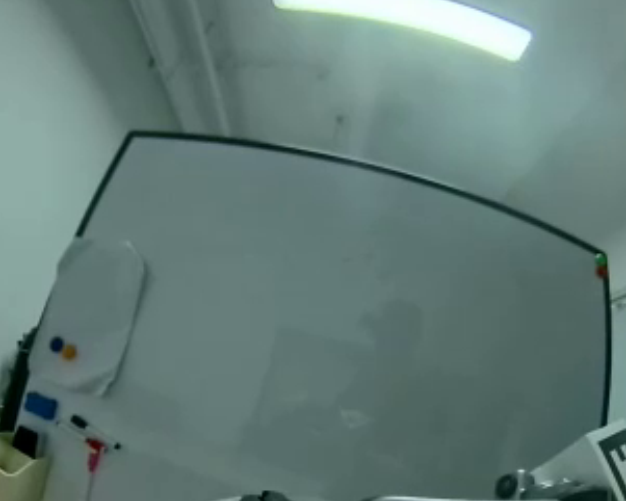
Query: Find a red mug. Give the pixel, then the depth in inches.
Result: I can't spot any red mug.
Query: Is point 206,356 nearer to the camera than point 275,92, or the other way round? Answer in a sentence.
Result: Of point 275,92 and point 206,356, the camera is closer to point 206,356.
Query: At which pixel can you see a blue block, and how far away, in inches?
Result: 38,410, 15.3in
